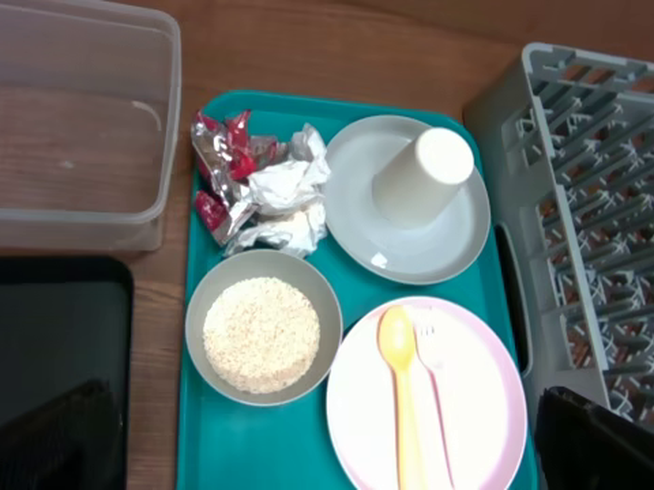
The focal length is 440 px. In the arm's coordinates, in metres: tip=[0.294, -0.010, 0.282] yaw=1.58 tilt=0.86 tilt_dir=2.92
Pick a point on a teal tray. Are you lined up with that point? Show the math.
Teal tray: pixel (252, 448)
Spot straight below the gripper: (235, 413)
Offset right in the picture ≈ 0.016 m
Offset up in the picture ≈ -0.026 m
Picture right, in the arm's axes = (cos(yaw), sin(yaw)) = (cos(1.58), sin(1.58)) = (-0.009, 1.000)
Picture up, in the arm's axes = (-sin(yaw), cos(yaw)) = (-1.000, -0.009)
Move = offset right × picture right + offset up × picture up = 0.016 × (-0.009, 1.000) + (-0.026) × (-1.000, -0.009) = (0.026, 0.016) m
New position = tip + move = (0.294, -0.010) + (0.026, 0.016) = (0.320, 0.006) m
Distance to move = √(0.026² + 0.016²) = 0.031 m
Lined up (within 0.02 m)? 0.031 ≥ 0.02, so no
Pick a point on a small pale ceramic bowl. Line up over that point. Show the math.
Small pale ceramic bowl: pixel (252, 264)
Spot straight below the gripper: (235, 413)
Offset right in the picture ≈ 0.003 m
Offset up in the picture ≈ 0.117 m
Picture right, in the arm's axes = (cos(yaw), sin(yaw)) = (cos(1.58), sin(1.58)) = (-0.009, 1.000)
Picture up, in the arm's axes = (-sin(yaw), cos(yaw)) = (-1.000, -0.009)
Move = offset right × picture right + offset up × picture up = 0.003 × (-0.009, 1.000) + 0.117 × (-1.000, -0.009) = (-0.117, 0.002) m
New position = tip + move = (0.294, -0.010) + (-0.117, 0.002) = (0.177, -0.008) m
Distance to move = √((-0.117)² + 0.002²) = 0.117 m
Lined up already (within 0.02 m)? 0.117 ≥ 0.02, so no
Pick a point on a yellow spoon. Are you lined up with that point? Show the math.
Yellow spoon: pixel (395, 324)
Spot straight below the gripper: (235, 413)
Offset right in the picture ≈ 0.136 m
Offset up in the picture ≈ 0.078 m
Picture right, in the arm's axes = (cos(yaw), sin(yaw)) = (cos(1.58), sin(1.58)) = (-0.009, 1.000)
Picture up, in the arm's axes = (-sin(yaw), cos(yaw)) = (-1.000, -0.009)
Move = offset right × picture right + offset up × picture up = 0.136 × (-0.009, 1.000) + 0.078 × (-1.000, -0.009) = (-0.079, 0.135) m
New position = tip + move = (0.294, -0.010) + (-0.079, 0.135) = (0.215, 0.125) m
Distance to move = √((-0.079)² + 0.135²) = 0.156 m
Lined up (within 0.02 m)? 0.156 ≥ 0.02, so no
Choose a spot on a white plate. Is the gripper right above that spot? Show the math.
White plate: pixel (423, 256)
Spot straight below the gripper: (235, 413)
Offset right in the picture ≈ 0.172 m
Offset up in the picture ≈ 0.150 m
Picture right, in the arm's axes = (cos(yaw), sin(yaw)) = (cos(1.58), sin(1.58)) = (-0.009, 1.000)
Picture up, in the arm's axes = (-sin(yaw), cos(yaw)) = (-1.000, -0.009)
Move = offset right × picture right + offset up × picture up = 0.172 × (-0.009, 1.000) + 0.150 × (-1.000, -0.009) = (-0.152, 0.171) m
New position = tip + move = (0.294, -0.010) + (-0.152, 0.171) = (0.142, 0.161) m
Distance to move = √((-0.152)² + 0.171²) = 0.229 m
Lined up (within 0.02 m)? 0.229 ≥ 0.02, so no
